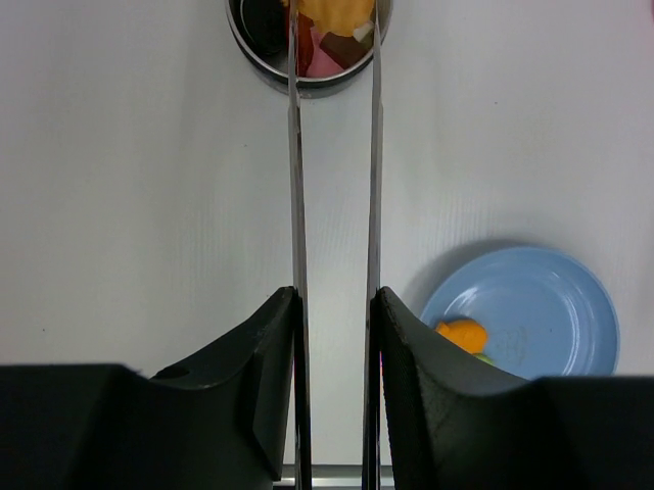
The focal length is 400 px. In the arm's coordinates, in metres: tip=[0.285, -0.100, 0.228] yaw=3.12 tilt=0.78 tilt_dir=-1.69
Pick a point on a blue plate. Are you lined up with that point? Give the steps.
Blue plate: pixel (546, 311)
Spot straight below the gripper: (313, 245)
Gap right in the image ≈ 0.222 m
Gap up in the image ≈ -0.066 m
Image right, in the arm's axes = (cos(yaw), sin(yaw)) = (cos(3.12), sin(3.12)) = (-1.000, 0.022)
Image up, in the arm's axes = (-sin(yaw), cos(yaw)) = (-0.022, -1.000)
Move = gap right × image right + gap up × image up = 0.222 × (-1.000, 0.022) + (-0.066) × (-0.022, -1.000) = (-0.221, 0.071) m
Goal = tip + move = (0.285, -0.100) + (-0.221, 0.071) = (0.064, -0.029) m
Distance to move = √((-0.221)² + 0.071²) = 0.232 m
Lined up (within 0.02 m)? 0.232 ≥ 0.02, so no
